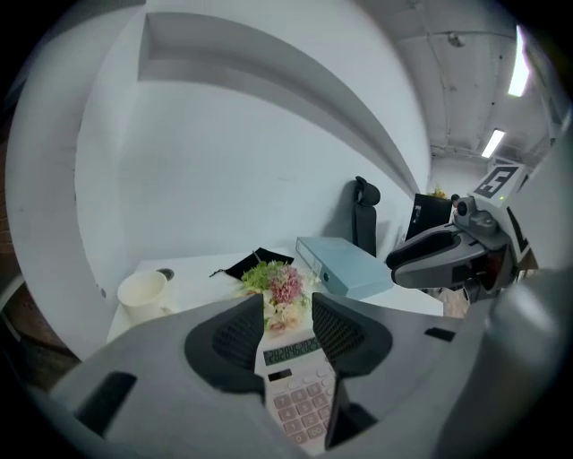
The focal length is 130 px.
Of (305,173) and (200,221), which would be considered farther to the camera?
(305,173)

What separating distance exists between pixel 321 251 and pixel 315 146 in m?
0.491

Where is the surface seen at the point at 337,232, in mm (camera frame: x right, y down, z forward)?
(347, 43, 889)

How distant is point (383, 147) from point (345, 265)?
1104mm

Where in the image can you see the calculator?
(300, 394)

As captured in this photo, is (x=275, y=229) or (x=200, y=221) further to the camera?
(x=275, y=229)

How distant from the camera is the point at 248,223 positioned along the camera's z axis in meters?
0.522

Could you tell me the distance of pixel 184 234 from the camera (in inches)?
15.61

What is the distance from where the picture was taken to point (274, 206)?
56.7cm

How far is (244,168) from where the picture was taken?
1.490 feet

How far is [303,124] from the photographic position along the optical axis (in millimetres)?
519

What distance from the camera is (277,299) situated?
0.219 m

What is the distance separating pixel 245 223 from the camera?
0.515 m

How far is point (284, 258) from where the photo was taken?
480 mm

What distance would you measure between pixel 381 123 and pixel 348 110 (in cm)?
22.9

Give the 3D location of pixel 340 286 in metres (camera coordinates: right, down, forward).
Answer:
(0.130, 0.146, 0.299)

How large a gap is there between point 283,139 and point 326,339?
60.4 centimetres

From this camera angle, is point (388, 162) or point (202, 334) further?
point (388, 162)
